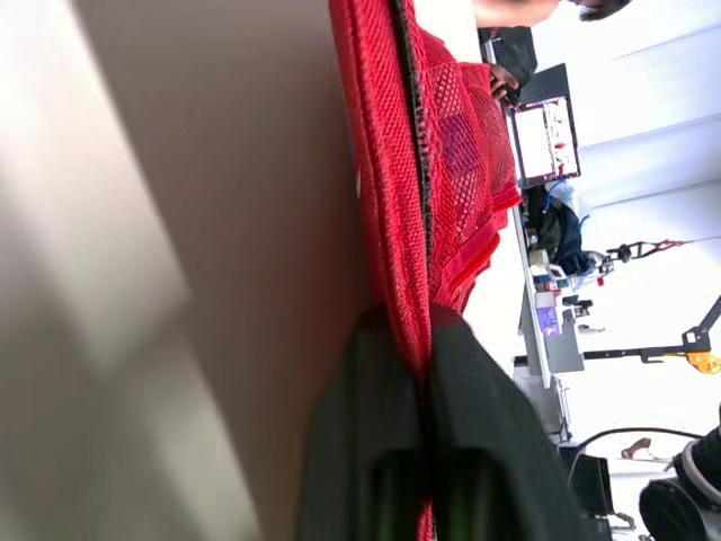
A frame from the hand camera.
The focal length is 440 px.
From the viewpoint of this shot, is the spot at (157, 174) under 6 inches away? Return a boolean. true
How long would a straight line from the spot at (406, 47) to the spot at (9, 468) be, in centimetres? Close to 8.7 centimetres.
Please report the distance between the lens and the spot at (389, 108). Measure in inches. It's roughly 2.6 inches from the lens.
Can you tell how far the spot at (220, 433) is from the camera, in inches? 3.4 inches, roughly.
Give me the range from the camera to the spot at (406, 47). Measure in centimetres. 7.0 centimetres.
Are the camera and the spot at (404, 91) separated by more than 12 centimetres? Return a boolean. false
